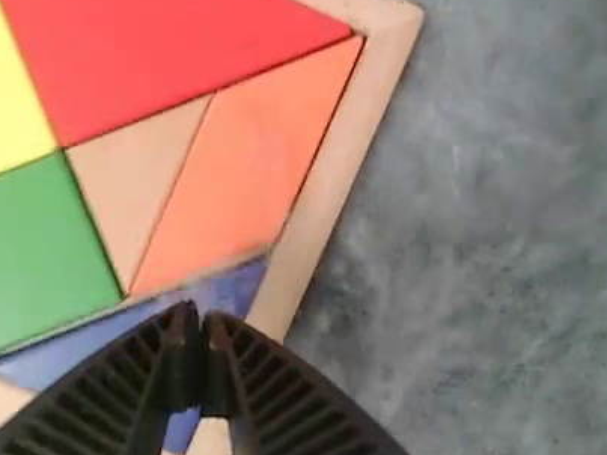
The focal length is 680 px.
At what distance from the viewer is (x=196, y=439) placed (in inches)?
5.95

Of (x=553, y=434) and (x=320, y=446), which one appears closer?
(x=320, y=446)

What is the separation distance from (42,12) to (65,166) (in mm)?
34

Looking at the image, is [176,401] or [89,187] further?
[89,187]

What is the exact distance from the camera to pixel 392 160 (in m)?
0.16

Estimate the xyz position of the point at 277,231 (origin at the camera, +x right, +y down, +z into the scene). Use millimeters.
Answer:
(-6, 1, 152)

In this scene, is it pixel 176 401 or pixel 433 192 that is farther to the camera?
pixel 433 192

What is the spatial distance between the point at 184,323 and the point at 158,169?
4.4 cm

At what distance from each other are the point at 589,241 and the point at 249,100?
0.09 metres

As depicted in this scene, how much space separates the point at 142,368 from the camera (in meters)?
0.11

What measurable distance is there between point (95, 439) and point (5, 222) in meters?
0.07

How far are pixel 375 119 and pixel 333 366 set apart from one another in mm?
58

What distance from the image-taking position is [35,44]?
0.473ft

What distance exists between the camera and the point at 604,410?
16.9 centimetres

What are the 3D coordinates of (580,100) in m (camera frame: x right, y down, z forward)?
(0.063, -0.029, 0.165)

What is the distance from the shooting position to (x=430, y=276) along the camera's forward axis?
6.44 inches

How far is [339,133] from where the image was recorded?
15.3cm

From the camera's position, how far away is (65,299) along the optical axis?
15.0 cm

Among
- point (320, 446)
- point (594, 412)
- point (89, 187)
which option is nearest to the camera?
point (320, 446)

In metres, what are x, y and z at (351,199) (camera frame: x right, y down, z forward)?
(0.011, -0.007, 0.161)

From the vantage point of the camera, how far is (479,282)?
16.5 cm

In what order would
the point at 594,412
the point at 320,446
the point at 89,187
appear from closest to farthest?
the point at 320,446 < the point at 89,187 < the point at 594,412

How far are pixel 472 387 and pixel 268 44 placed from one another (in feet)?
0.30
